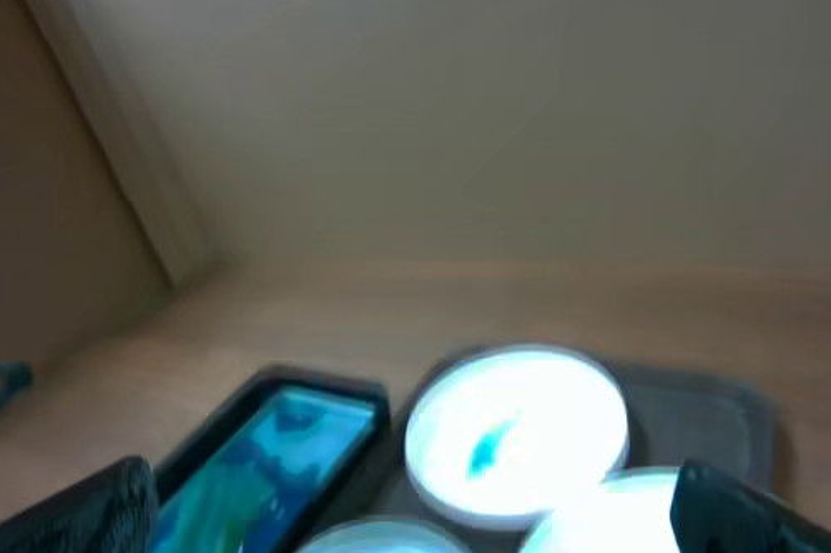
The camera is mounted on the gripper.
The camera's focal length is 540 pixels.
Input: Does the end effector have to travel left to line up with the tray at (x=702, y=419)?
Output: No
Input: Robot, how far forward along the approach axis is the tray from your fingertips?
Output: 27.5 cm
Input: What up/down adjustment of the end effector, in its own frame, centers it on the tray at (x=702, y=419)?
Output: Down: 20.4 cm
